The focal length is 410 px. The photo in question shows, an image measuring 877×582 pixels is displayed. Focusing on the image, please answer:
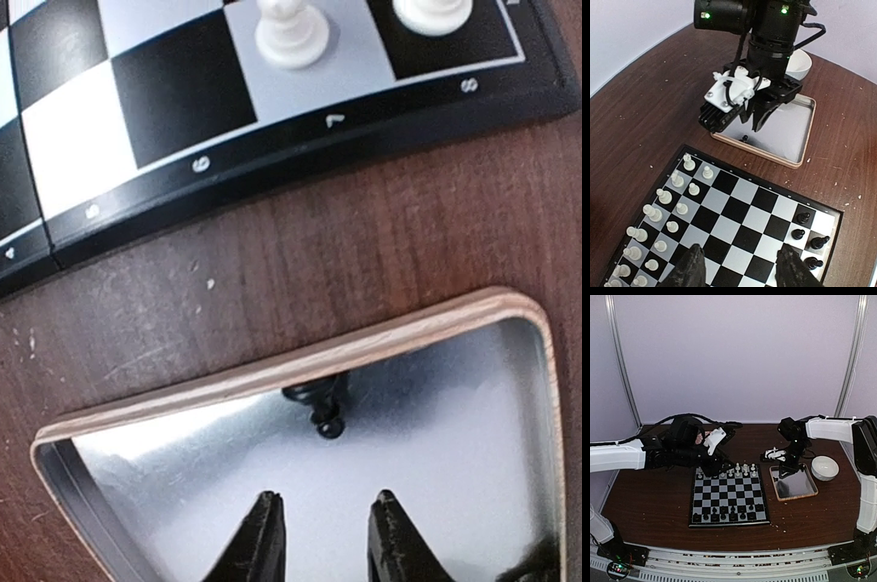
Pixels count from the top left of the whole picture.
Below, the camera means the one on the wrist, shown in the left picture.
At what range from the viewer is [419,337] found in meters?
0.09

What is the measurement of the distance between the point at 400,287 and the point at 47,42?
12.0cm

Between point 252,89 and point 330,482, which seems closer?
point 252,89

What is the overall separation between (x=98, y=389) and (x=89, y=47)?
0.10 metres

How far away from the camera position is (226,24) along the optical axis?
82 millimetres

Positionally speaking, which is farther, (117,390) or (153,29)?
(117,390)

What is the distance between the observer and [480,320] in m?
0.09

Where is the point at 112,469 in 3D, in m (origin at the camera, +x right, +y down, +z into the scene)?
(-0.066, 0.064, 0.131)

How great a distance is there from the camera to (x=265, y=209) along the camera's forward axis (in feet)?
0.35

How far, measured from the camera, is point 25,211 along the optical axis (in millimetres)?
98

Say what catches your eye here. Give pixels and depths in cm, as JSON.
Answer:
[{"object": "tray", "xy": [290, 365], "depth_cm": 10.4}]

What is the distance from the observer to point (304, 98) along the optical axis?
0.08 metres

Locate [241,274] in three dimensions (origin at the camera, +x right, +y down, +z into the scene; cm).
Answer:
(-1.3, -0.4, 11.0)

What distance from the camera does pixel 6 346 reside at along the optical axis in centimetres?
12.7

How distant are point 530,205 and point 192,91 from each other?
9.1 centimetres

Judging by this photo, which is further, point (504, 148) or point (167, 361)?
point (167, 361)

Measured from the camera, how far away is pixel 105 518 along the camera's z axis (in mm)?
136

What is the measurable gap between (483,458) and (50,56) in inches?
6.88
